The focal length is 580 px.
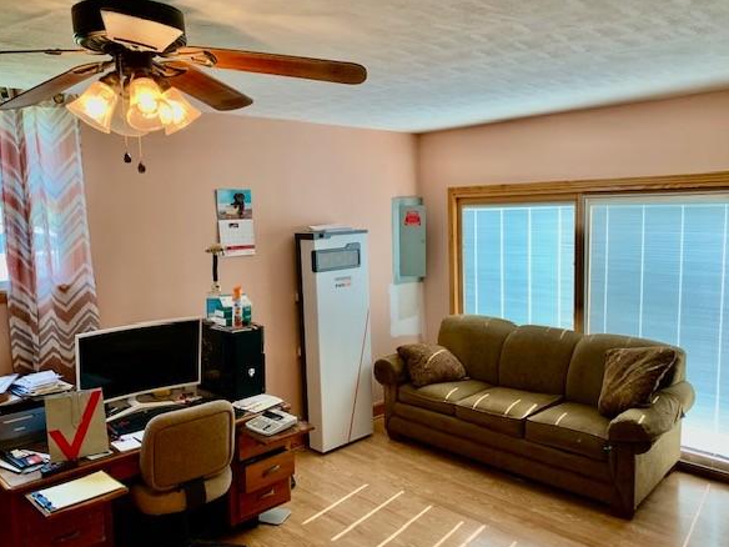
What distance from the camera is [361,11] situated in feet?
6.31

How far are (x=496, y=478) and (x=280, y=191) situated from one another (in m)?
2.53

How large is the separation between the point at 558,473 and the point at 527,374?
2.84 ft

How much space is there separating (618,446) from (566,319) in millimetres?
1430

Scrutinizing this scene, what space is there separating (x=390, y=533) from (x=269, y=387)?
59.0 inches

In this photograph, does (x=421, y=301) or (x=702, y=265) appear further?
(x=421, y=301)

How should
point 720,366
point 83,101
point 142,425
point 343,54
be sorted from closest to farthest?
point 83,101
point 343,54
point 142,425
point 720,366

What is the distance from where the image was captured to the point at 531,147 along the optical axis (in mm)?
4549

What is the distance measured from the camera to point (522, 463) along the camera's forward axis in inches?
148

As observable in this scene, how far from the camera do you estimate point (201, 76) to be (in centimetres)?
187

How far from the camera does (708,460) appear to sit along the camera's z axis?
3.83 metres

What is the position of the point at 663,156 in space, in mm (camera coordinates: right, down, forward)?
(1983, -774, 3836)

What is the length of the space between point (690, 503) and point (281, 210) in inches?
129

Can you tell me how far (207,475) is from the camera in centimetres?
282

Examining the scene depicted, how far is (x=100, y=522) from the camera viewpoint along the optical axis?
2613 millimetres

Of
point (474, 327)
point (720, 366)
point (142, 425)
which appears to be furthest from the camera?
point (474, 327)

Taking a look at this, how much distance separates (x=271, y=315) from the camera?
4.32m

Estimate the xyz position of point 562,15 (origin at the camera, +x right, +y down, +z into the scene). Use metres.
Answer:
(0.70, -0.91, 2.04)

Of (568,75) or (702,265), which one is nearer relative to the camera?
(568,75)

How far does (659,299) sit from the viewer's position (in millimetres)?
3998

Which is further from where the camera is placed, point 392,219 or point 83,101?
point 392,219

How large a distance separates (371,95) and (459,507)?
2.53 metres

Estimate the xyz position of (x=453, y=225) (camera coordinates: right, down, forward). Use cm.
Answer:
(80, -43, 523)
